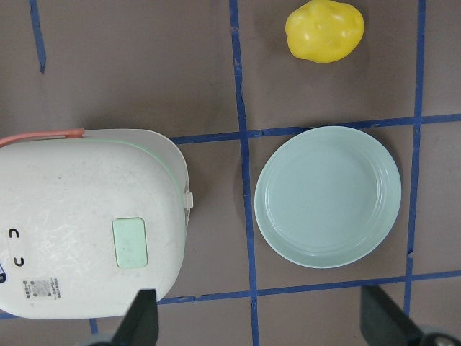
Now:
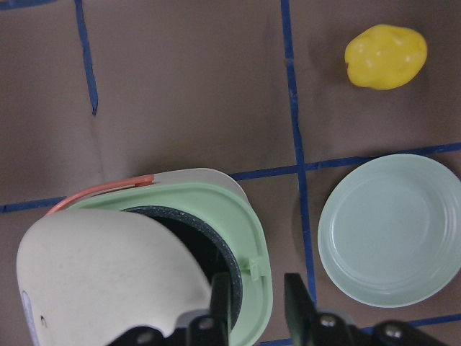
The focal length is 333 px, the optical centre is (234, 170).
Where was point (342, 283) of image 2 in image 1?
[276, 244]
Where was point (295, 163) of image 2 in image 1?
[238, 129]
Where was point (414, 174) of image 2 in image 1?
[349, 145]
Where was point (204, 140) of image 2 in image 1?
[150, 103]
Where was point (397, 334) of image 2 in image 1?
on the gripper
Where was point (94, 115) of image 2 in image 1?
[42, 73]
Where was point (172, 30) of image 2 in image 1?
out of view
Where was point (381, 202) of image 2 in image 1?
[317, 171]
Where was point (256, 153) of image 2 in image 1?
[201, 118]
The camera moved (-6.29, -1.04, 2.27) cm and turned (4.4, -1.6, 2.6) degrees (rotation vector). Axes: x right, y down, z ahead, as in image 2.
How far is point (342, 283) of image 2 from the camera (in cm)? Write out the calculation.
In image 1: (276, 244)
Lens distortion: small
With the camera's turn undone = (276, 244) rotated by (-4.4, 1.6, -2.6) degrees = (290, 269)
Parallax in x = 290 - 342 = -52 px
Pixels from centre = 290 - 234 = 56 px
Depth = (focal length × move right - pixels from centre × move ahead) / parallax = (333 × (-6.29) - 56 × 2.27) / (-52) = (-2094.57 - 127.12) / (-52) = -2221.69 / (-52) = 42.7 cm
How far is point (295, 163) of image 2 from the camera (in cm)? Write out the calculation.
In image 1: (238, 129)
Lens distortion: small
With the camera's turn undone = (238, 129) rotated by (-4.4, 1.6, -2.6) degrees = (246, 154)
Parallax in x = 246 - 295 = -49 px
Pixels from centre = 246 - 234 = 12 px
Depth = (focal length × move right - pixels from centre × move ahead) / parallax = (333 × (-6.29) - 12 × 2.27) / (-49) = (-2094.57 - 27.24) / (-49) = -2121.81 / (-49) = 43.3 cm
